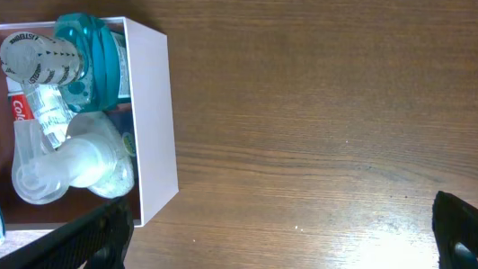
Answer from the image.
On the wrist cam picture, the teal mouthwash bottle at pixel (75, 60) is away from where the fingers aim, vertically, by 1.7 centimetres up.
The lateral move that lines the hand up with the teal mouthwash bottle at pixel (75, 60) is 13.7 centimetres to the left.
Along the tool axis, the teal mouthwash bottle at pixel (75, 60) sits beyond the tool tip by 12.2 centimetres.
